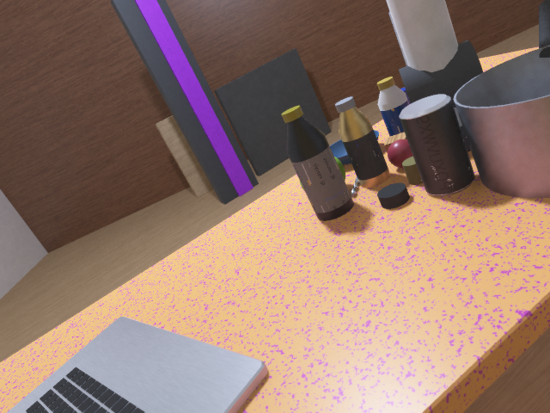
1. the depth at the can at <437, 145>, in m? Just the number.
0.539
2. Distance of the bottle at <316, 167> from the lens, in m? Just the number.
0.631
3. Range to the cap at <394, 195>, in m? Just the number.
0.598
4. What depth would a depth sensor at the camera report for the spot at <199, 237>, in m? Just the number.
0.863
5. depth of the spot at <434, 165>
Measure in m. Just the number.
0.553
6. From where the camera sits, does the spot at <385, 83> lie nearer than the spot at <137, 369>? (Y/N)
N
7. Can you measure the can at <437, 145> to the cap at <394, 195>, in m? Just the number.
0.094
